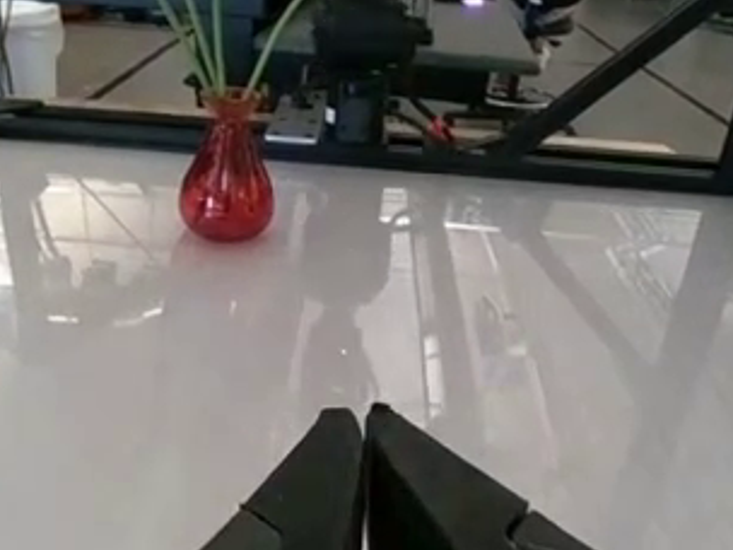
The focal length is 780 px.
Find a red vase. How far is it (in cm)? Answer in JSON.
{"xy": [225, 189], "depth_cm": 54.2}
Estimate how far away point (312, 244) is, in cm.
56.7
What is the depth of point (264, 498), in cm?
7.7
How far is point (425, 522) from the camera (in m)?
0.074
